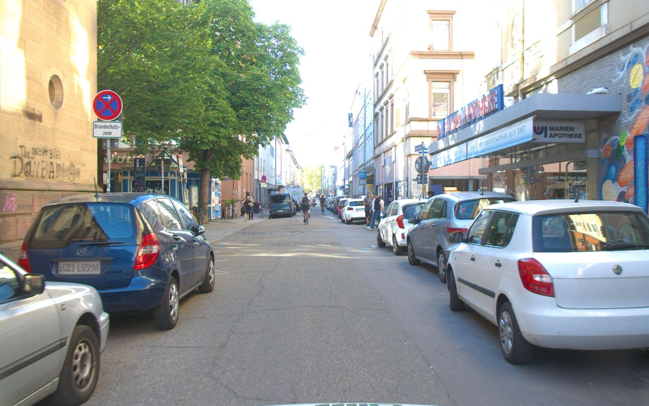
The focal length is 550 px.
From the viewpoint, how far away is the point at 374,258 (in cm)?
1425

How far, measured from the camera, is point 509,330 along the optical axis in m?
5.40

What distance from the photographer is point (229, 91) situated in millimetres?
28013

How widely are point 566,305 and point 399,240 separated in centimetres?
1018

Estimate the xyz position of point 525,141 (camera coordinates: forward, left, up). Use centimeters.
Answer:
(1111, -408, 119)

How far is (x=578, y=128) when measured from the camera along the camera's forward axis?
1135cm

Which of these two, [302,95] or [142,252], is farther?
[302,95]

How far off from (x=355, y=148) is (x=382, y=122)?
102ft

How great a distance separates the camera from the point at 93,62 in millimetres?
15296

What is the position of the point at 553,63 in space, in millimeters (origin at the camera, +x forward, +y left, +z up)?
(13349, -5608, 3263)

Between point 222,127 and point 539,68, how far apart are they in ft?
56.2

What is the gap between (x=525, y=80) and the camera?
14.8 metres

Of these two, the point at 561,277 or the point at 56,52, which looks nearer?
the point at 561,277

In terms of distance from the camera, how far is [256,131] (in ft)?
99.8

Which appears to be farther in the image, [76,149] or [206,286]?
[76,149]

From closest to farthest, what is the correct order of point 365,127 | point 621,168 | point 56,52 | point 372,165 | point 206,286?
point 206,286
point 621,168
point 56,52
point 372,165
point 365,127

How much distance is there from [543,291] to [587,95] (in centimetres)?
690

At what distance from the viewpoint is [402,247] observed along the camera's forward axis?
15.1 meters

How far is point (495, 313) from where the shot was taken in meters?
5.80

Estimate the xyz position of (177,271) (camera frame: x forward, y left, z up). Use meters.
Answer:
(6.88, 1.84, -0.82)

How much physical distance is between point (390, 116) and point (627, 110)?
1247 inches

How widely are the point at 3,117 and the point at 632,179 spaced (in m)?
12.1

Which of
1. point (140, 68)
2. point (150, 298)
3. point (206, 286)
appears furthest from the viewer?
point (140, 68)
